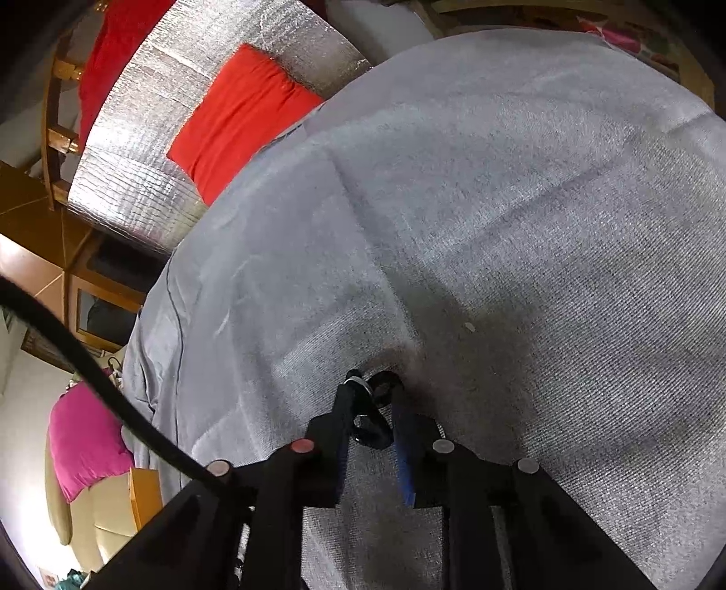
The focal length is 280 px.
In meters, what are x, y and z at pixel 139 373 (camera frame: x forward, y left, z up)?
(0.545, 0.600, -0.145)

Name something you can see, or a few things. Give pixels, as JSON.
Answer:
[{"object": "silver band", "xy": [360, 381]}]

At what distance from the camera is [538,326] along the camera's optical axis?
0.314ft

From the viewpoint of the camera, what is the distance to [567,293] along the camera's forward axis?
3.56 inches

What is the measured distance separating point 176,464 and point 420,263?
0.14 m

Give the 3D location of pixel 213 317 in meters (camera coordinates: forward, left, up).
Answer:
(0.333, 0.206, 0.001)

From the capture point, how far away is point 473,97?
0.497 ft

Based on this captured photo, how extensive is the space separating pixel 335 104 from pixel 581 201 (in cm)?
42.5

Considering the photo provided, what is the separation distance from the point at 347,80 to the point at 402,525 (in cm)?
89.2

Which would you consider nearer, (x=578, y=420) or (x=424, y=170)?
(x=578, y=420)

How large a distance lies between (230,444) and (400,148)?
28.2cm

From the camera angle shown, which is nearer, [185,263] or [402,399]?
[402,399]

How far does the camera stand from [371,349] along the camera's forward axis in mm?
143

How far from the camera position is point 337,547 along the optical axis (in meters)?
0.11

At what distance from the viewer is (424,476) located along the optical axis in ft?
0.23

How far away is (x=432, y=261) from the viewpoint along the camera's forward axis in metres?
0.14

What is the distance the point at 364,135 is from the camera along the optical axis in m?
0.22

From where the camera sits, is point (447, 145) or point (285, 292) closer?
point (447, 145)
